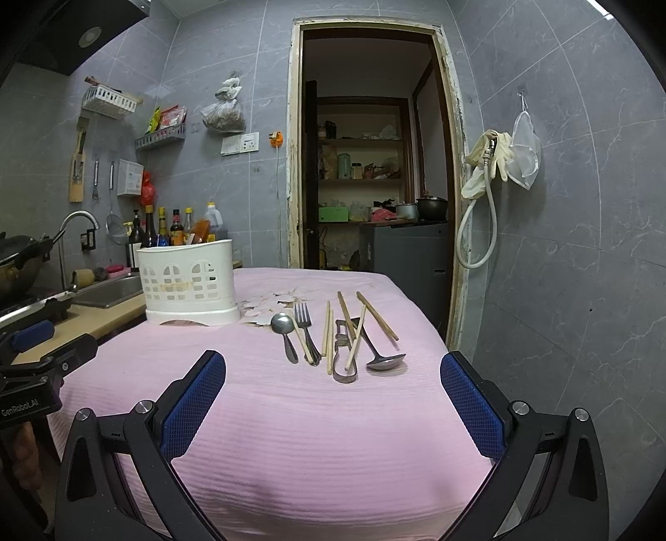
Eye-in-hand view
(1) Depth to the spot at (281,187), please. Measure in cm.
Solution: 97.9
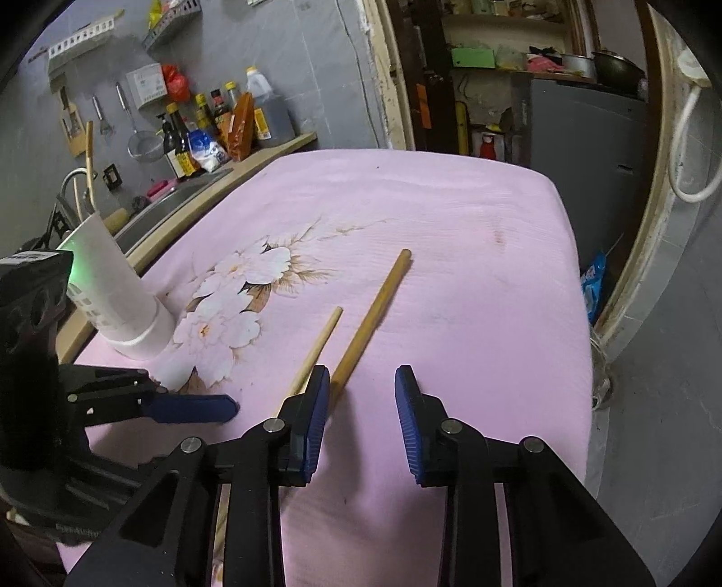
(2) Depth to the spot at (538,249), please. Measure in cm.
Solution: 17.8
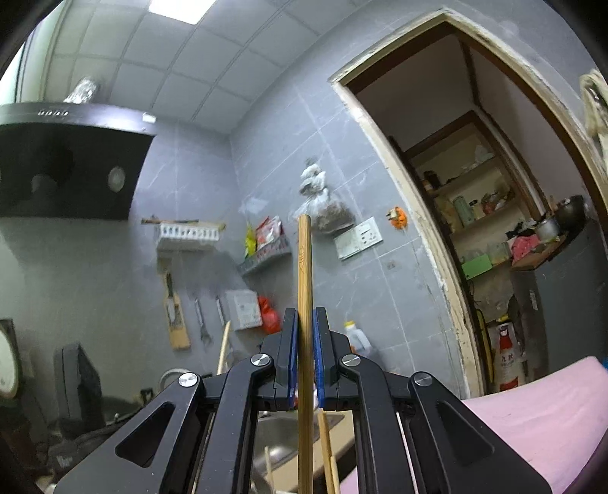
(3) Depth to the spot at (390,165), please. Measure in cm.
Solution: 71.9
